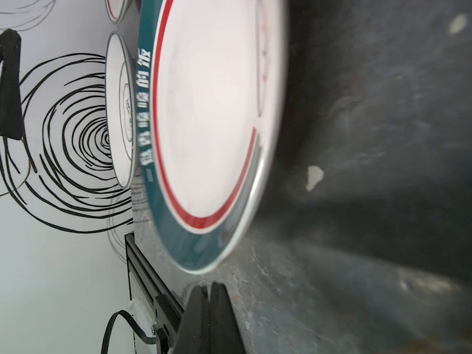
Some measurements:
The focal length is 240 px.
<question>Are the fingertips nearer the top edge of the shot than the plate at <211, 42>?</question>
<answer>No.</answer>
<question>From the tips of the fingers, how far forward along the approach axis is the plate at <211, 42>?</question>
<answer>About 8.1 cm.</answer>
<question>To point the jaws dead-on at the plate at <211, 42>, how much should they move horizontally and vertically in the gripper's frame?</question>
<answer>Right by 0.1 cm, up by 8.5 cm.</answer>
